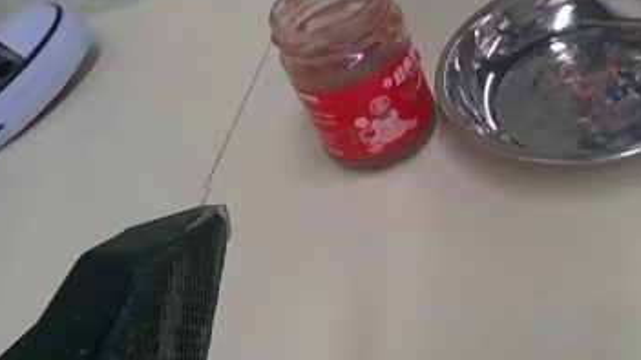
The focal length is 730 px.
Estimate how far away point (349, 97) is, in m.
0.307
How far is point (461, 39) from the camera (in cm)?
35.5
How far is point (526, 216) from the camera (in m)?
0.296
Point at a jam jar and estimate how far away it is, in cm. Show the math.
Location: (353, 66)
Endpoints: (297, 91), (411, 44)
Apparent size = sqrt((411 - 297)**2 + (91 - 44)**2) = 123 px
Real size ~ 5.3 cm
Depth = focal length * real size / apparent size = 730 * 5.3 / 123 = 31.5 cm
